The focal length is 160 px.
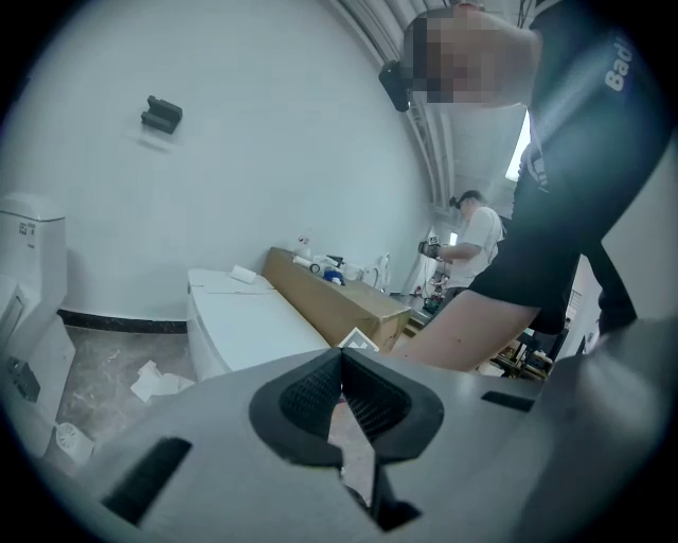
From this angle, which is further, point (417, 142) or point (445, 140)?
point (417, 142)

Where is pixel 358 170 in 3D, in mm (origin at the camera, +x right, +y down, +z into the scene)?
(152, -881, 1261)

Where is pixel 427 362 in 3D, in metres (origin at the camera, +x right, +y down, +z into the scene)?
(0.129, 0.136, 0.204)

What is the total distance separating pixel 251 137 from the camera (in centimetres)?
62.6

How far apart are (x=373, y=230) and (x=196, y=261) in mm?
1664

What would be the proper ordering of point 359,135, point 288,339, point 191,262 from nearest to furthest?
1. point 288,339
2. point 191,262
3. point 359,135

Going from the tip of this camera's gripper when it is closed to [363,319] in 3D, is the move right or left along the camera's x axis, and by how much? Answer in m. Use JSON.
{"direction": "right", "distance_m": 0.070}

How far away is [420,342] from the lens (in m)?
0.23

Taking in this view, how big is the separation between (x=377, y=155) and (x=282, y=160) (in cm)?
100.4

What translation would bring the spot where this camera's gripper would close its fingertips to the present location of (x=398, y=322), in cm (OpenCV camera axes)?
(28.3, 20.9, 65.2)

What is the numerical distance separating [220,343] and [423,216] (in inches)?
139.57

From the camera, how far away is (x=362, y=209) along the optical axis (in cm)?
152.3

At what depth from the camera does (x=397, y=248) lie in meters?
2.58

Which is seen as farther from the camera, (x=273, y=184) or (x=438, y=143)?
(x=438, y=143)

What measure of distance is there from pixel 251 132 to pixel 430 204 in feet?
11.35

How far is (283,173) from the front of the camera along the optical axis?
2.778ft

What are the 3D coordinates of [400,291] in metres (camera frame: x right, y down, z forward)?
(1.507, 0.507, 3.880)

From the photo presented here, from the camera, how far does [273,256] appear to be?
36.76 inches

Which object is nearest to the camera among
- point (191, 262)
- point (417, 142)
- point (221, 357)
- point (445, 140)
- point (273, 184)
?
point (221, 357)

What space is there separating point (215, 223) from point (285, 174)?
0.49 meters

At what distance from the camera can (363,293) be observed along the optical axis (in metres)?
0.84

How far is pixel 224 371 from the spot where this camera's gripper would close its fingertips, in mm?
395

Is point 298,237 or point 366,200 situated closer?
point 298,237

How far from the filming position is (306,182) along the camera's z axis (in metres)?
0.98

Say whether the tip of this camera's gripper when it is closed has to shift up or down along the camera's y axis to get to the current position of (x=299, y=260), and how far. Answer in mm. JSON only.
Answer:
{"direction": "up", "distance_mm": 109}

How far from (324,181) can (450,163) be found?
1.93m

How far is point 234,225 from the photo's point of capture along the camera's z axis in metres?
0.77
